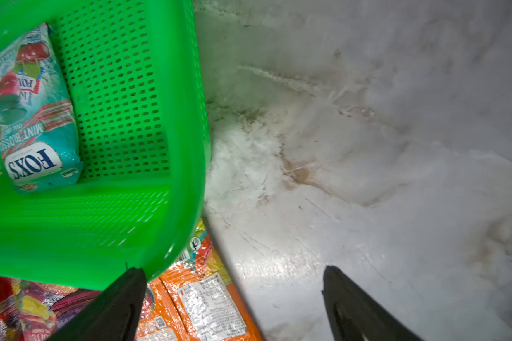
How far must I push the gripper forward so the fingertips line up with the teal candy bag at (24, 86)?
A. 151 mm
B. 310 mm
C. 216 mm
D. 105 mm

A

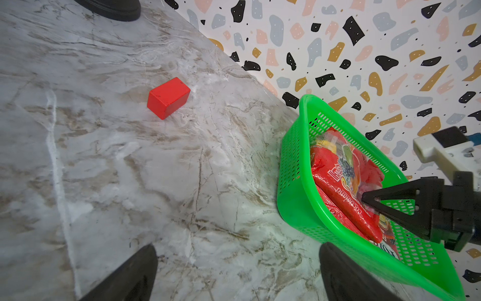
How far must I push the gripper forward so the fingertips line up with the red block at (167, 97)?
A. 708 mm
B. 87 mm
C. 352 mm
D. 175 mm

D

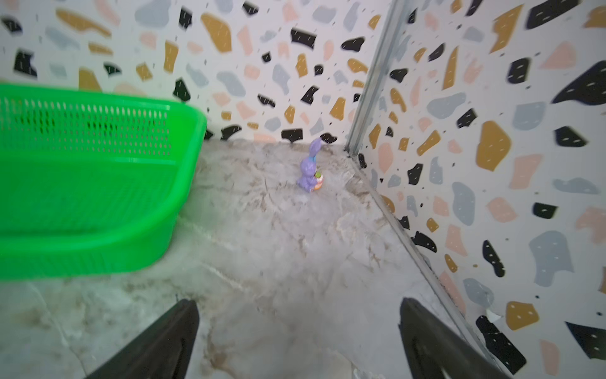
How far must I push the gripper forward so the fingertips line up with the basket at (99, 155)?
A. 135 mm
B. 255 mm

B

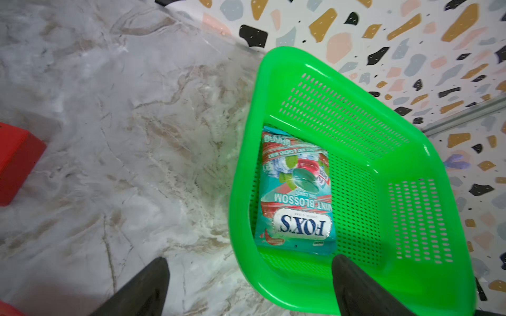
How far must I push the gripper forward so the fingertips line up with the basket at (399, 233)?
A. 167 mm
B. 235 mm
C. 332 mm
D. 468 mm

A

